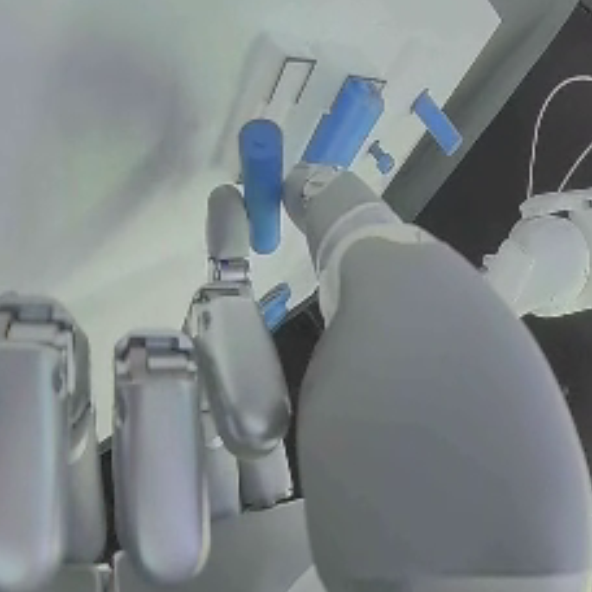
Q1. Estimate the camera's range to the surface at (471,11). No need to be exact.
A1. In camera coordinates, the surface at (471,11) has a depth of 21 cm.

Q2. How much distance lies between the surface at (281,284) and the surface at (14,260), point to point? No need to be exact.
A2. A string stretched from the surface at (281,284) to the surface at (14,260) would measure 29 cm.

Q3. When you look at this picture and think about how far things are from the camera, which would you say is nearer, the surface at (99,263) or the surface at (556,6)?
A3. Of the surface at (99,263) and the surface at (556,6), the lower depth value goes to the surface at (99,263).

Q4. Estimate the camera's range to the surface at (307,45). No need to be exact.
A4. The camera sees the surface at (307,45) at a depth of 14 cm.

Q5. I want to know how far the surface at (281,284) is from the camera. No need to be exact.
A5. Looking through the camera, the surface at (281,284) is about 38 cm away.

Q6. How much is the distance from the surface at (556,6) to the surface at (99,263)? No need to be exact.
A6. The straight-line distance between the surface at (556,6) and the surface at (99,263) is 61 cm.

